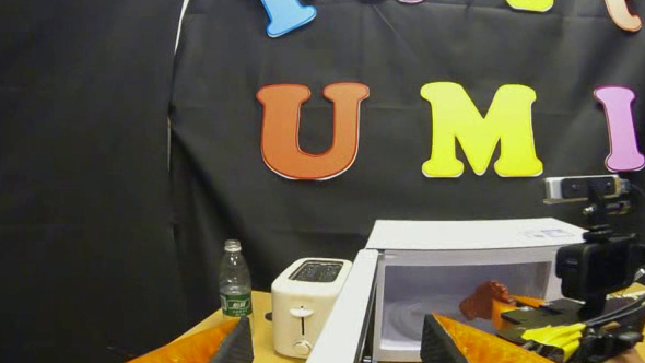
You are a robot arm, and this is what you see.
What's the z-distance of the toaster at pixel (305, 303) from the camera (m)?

I'd say 0.524 meters.

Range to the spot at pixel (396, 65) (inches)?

That's 37.3 inches.

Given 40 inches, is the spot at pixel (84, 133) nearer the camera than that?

Yes

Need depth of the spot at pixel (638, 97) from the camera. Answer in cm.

Estimated at 74.9 centimeters.

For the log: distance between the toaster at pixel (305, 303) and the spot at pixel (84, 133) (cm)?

I'd say 68.6 centimeters.

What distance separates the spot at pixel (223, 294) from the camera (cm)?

Maybe 60.1 centimeters.

